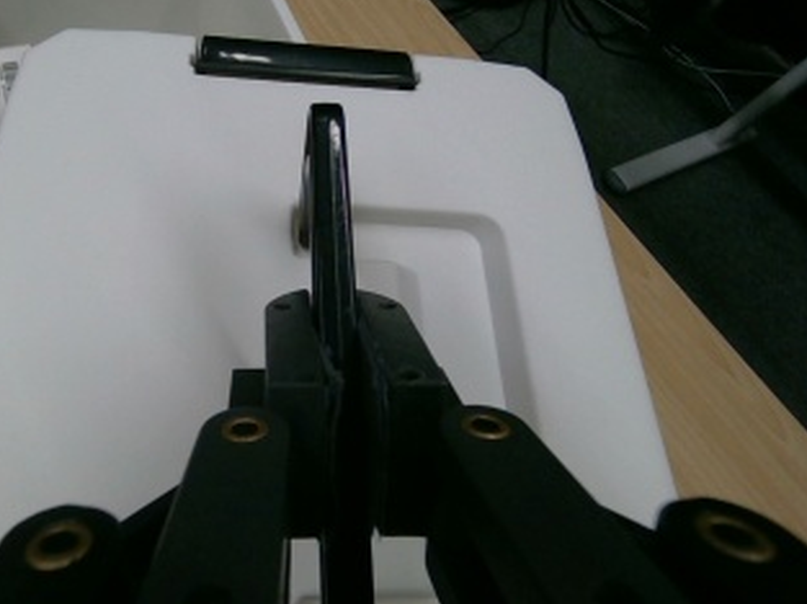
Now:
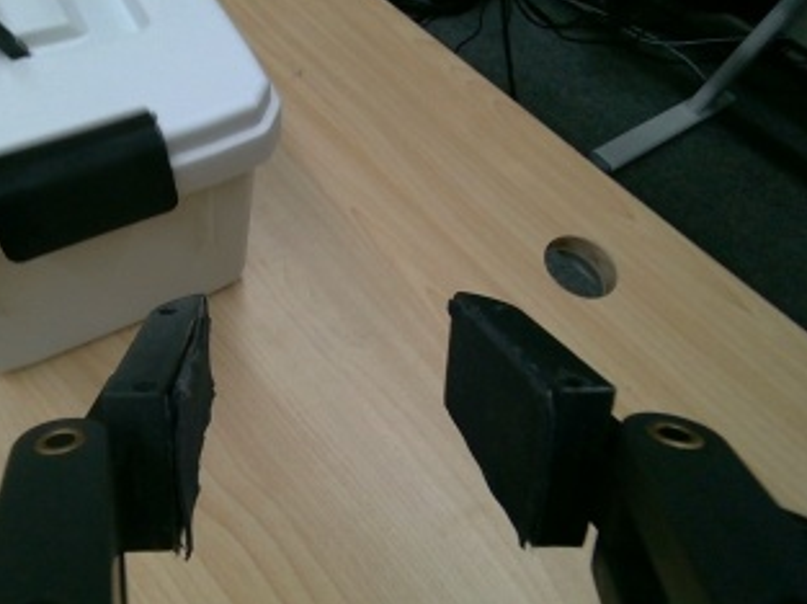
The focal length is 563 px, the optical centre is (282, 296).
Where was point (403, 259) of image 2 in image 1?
hidden
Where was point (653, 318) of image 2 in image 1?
[651, 372]
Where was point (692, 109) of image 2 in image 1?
[714, 140]
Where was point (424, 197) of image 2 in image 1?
hidden
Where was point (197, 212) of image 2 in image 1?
hidden
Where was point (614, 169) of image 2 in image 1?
[629, 189]
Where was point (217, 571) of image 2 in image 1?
hidden
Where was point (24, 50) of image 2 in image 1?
hidden
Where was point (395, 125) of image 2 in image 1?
hidden
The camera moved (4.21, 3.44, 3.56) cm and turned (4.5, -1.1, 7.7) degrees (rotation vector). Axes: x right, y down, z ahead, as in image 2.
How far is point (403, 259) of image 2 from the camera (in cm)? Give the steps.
Same point in image 1: hidden, so can't triangulate
Depth ≈ 35.9 cm
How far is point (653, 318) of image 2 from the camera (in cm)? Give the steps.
Same point in image 1: (651, 372)
Lens distortion: small
With the camera's turn undone = (651, 372) rotated by (-4.5, 1.1, -7.7) degrees = (681, 366)
Shift in y = 366 - 318 = 48 px
Pixels from centre = 366 - 296 = 70 px
Depth = (focal length · move down - pixels from centre · move ahead) / shift = (563 · 3.44 - 70 · 3.56) / 48 = (1936.72 - 249.2) / 48 = 1687.52 / 48 = 35.2 cm
